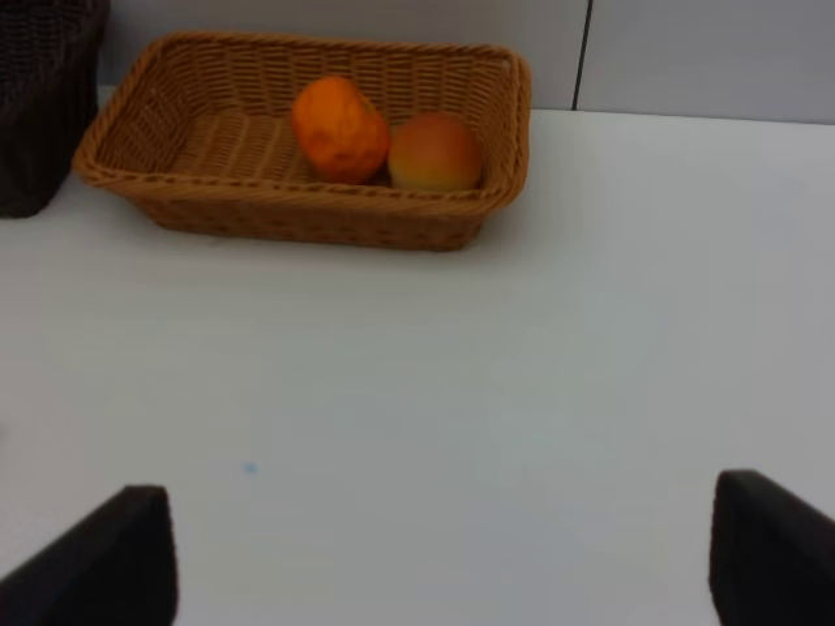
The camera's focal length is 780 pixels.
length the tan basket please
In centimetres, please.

27.5

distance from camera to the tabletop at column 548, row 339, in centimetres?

44.7

